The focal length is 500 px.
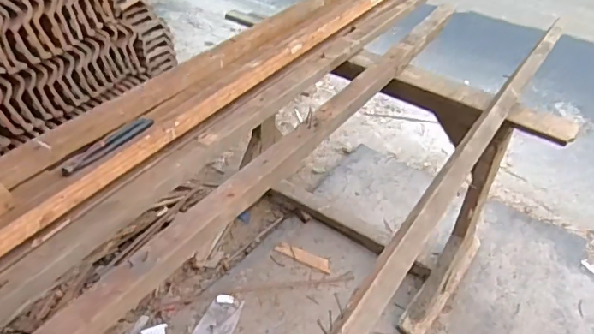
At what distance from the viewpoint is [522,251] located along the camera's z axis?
1996 mm

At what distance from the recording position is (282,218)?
6.899 ft

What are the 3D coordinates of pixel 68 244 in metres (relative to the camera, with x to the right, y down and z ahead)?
(-0.410, 0.139, 0.899)

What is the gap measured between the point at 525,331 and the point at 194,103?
1.343m

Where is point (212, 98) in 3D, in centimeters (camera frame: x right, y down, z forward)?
(-20.6, -16.7, 122.8)

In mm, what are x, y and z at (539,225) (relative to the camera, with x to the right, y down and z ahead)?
(1017, 246, 2103)

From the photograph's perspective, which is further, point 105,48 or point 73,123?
point 105,48

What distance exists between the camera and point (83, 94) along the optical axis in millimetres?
1928

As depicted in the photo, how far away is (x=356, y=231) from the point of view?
1.904m

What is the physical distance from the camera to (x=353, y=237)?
197.8 centimetres

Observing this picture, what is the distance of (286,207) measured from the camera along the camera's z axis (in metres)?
2.123

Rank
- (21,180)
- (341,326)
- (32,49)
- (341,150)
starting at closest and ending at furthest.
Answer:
(341,326)
(21,180)
(32,49)
(341,150)

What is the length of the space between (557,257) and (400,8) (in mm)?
1154

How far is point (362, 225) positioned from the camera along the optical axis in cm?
191.4

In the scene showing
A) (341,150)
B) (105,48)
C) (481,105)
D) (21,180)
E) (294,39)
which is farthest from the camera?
(341,150)

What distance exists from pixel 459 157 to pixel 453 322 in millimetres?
866

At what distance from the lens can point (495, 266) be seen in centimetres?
193.6

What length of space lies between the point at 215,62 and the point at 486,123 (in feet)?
2.305

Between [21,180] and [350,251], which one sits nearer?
[21,180]

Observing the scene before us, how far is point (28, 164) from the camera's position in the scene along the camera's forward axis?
38.90 inches

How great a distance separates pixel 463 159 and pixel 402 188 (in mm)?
1219

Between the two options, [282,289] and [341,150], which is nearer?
[282,289]

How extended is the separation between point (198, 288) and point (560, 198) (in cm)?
164.0
